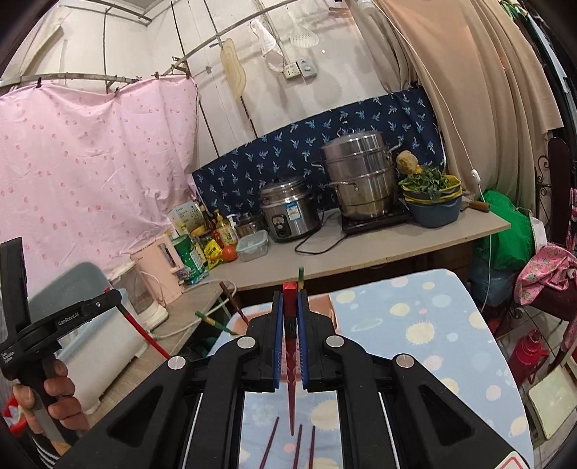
[request] Is the blue dotted tabletop near (416,325) in front of the spot at pixel (461,103), as seen from the camera? (yes/no)
[reply] Yes
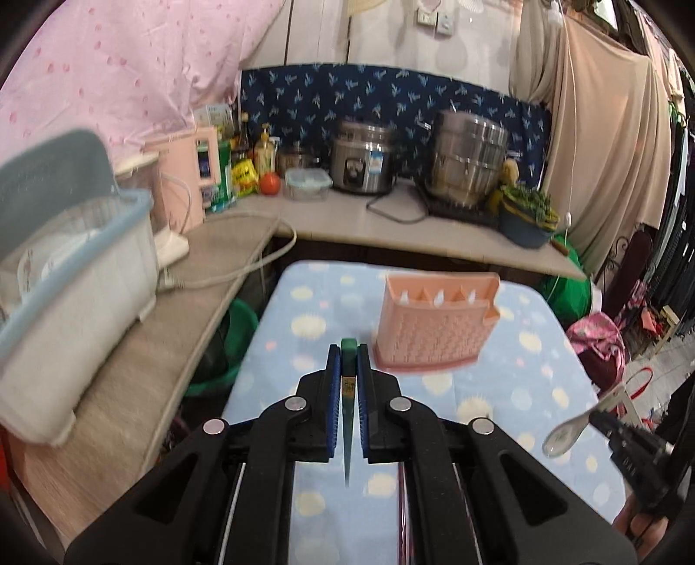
[request] Is the pink perforated utensil basket near (434,324) in front of the spot at pixel (339,245), as seen from the camera? (yes/no)
[reply] Yes
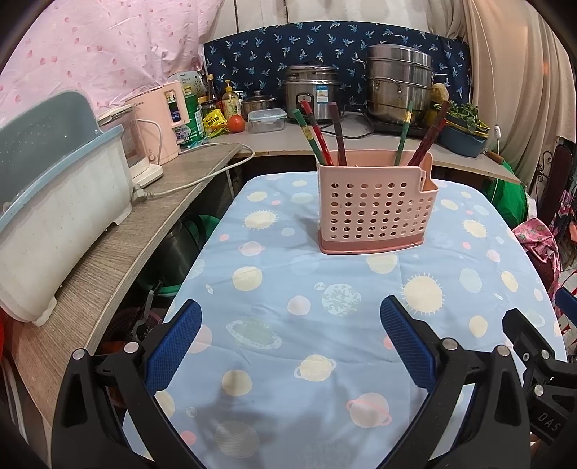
[request] Is the steel steamer pot near (399,83) in front of the blue planet-print tablecloth near (325,325), as seen from the camera? (yes/no)
[reply] No
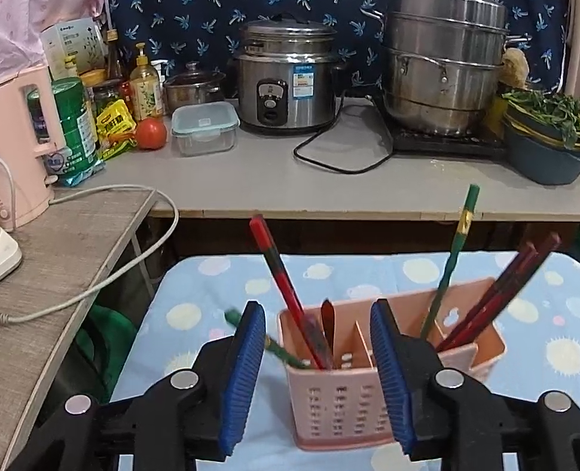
[request] Is the pink perforated utensil caddy near (345,400) in front of the pink kettle near (14,137), as seen from the camera? (yes/no)
[reply] Yes
